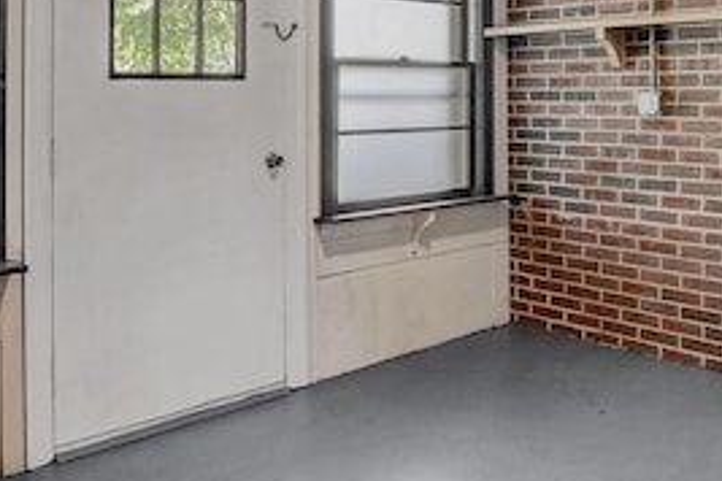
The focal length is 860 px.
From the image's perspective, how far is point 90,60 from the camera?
326 cm

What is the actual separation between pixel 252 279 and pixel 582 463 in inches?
61.1

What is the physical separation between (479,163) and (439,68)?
578 mm

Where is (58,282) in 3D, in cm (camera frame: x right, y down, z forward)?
(-107, 13, 329)

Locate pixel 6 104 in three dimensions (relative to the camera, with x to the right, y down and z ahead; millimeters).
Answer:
(-1208, -486, 3112)

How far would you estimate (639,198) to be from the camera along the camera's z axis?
4.22 m

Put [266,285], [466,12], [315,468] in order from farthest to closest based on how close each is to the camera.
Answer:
[466,12]
[266,285]
[315,468]

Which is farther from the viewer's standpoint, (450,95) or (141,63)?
(450,95)

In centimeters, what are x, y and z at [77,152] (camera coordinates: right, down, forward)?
(-102, -34, 328)

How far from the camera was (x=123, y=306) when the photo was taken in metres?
3.46

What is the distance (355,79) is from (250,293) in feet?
3.81

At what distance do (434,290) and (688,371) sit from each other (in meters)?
1.32

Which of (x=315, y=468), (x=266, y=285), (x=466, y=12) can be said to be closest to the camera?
(x=315, y=468)

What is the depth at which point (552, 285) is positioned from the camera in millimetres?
4709

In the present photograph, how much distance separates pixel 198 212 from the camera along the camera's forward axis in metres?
3.60

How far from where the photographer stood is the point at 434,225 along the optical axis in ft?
14.7

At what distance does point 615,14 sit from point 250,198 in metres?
2.04

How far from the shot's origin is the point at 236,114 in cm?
366

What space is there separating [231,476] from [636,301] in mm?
2198

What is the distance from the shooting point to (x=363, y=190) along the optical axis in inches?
170

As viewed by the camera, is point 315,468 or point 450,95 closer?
point 315,468

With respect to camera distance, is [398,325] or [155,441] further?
[398,325]

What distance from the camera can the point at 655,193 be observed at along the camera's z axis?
163 inches
